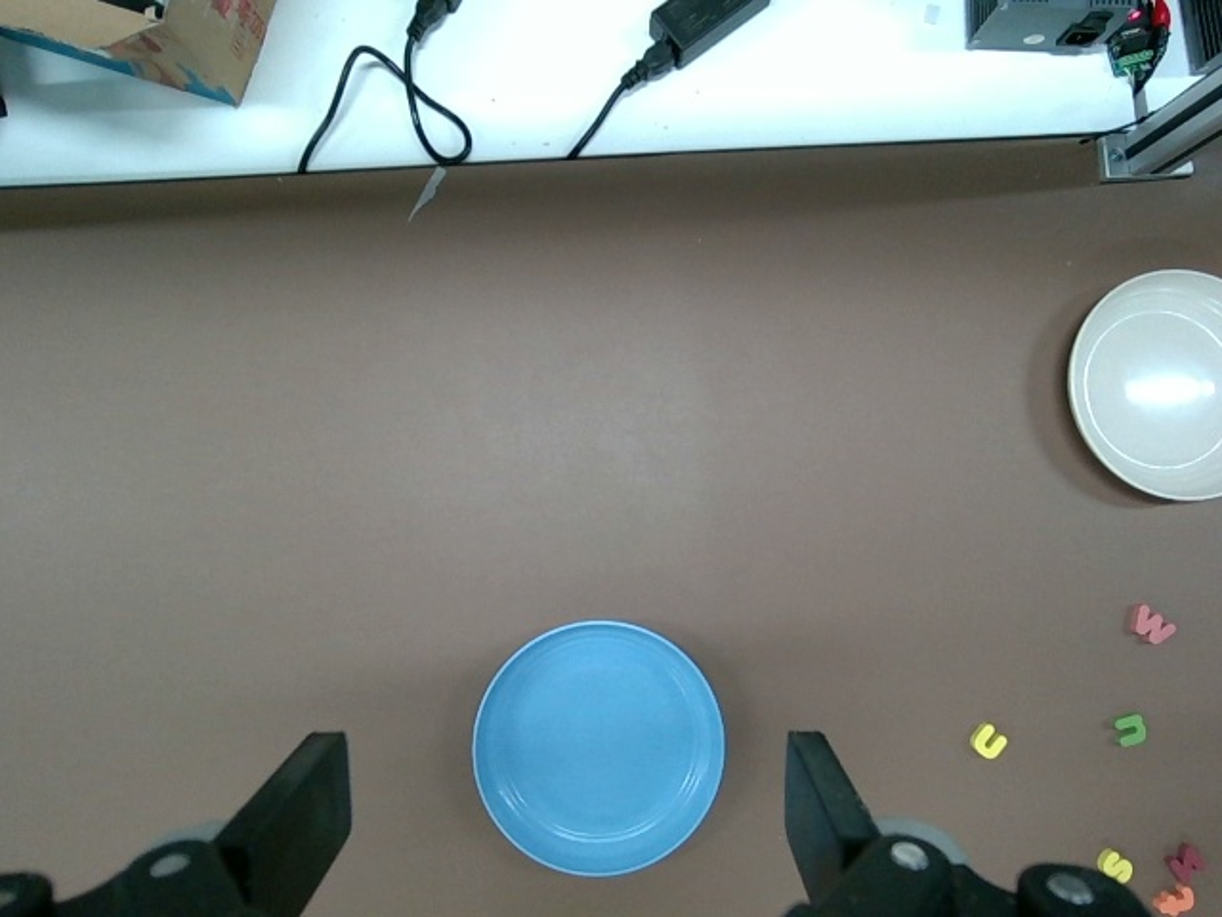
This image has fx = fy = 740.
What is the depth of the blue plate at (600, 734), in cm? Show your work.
Real size ≈ 19.9 cm
Edge pixels: (598, 621), (598, 875)
Size in the image = 875 − 621 = 254 px
Depth = focal length × real size / size in the image = 740 × 19.9 / 254 = 58.0 cm
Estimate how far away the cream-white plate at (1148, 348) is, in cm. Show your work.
Real size ≈ 19.0 cm
Edge pixels: (1145, 274), (1145, 491)
Size in the image = 491 − 274 = 217 px
Depth = focal length × real size / size in the image = 740 × 19.0 / 217 = 64.8 cm
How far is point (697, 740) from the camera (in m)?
0.598
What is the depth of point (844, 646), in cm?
61.6
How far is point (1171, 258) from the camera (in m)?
0.651
